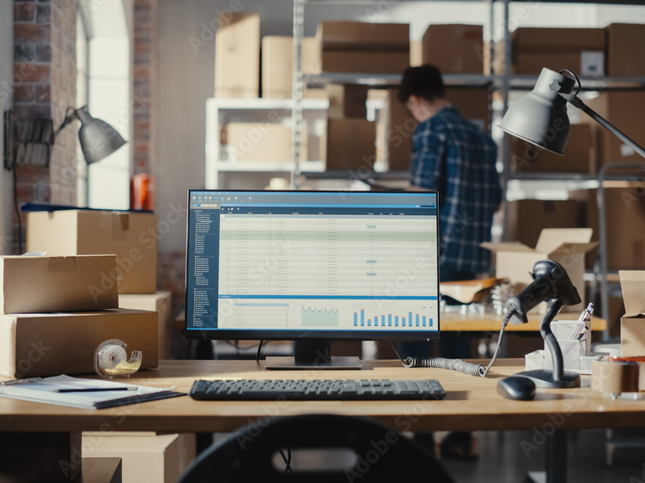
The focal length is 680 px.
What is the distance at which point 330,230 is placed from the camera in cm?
150

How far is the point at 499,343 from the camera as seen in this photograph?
137cm

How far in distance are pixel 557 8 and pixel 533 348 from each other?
3.08 metres

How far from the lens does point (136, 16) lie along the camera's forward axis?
4.49 metres

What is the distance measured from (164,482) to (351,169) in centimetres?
210

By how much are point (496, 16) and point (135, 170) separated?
2819 mm

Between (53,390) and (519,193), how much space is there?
4.09 metres

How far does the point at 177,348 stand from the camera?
441cm

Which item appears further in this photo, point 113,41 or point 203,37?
point 203,37

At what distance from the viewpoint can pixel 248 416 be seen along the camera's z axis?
1.09 metres

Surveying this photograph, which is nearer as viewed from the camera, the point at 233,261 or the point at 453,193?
the point at 233,261

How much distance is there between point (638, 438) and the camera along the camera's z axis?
3.17 metres

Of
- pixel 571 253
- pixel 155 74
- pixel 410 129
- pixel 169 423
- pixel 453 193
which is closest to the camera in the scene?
pixel 169 423

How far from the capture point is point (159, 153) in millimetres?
4796

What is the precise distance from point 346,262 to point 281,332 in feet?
0.68

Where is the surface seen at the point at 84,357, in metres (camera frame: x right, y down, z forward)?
(-0.49, 0.24, 1.40)

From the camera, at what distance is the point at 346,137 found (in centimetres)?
359

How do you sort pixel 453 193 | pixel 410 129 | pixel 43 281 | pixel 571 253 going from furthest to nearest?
pixel 410 129, pixel 453 193, pixel 571 253, pixel 43 281

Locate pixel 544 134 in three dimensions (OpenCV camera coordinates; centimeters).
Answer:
(47, -23, 144)

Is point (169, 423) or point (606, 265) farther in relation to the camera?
point (606, 265)

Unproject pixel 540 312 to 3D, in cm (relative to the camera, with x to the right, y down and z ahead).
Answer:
(78, 26, 243)

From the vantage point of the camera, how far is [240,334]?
148cm

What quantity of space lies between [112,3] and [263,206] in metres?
2.83
